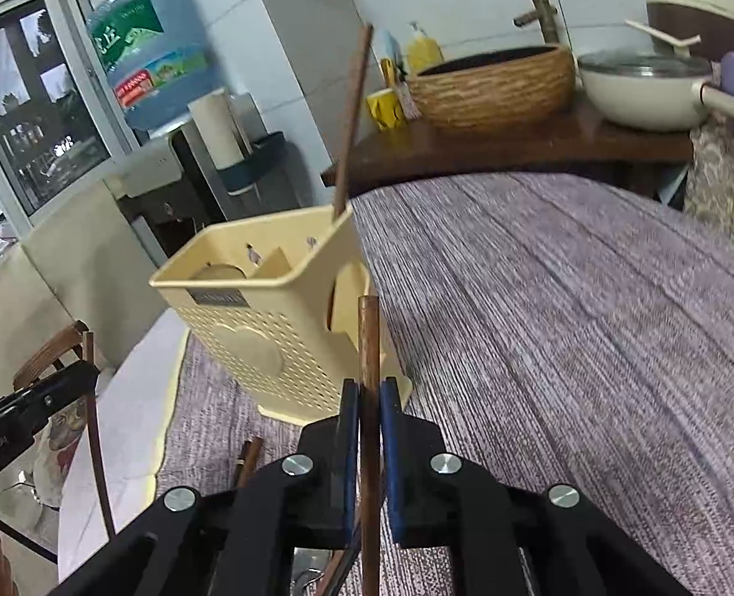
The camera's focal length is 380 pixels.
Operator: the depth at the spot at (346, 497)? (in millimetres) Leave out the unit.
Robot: 69
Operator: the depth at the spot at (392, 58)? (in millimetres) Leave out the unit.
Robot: 975
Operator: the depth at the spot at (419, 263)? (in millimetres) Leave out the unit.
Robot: 414
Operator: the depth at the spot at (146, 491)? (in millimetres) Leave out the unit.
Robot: 279
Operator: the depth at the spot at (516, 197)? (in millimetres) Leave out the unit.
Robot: 459
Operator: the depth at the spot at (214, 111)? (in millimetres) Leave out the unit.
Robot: 671
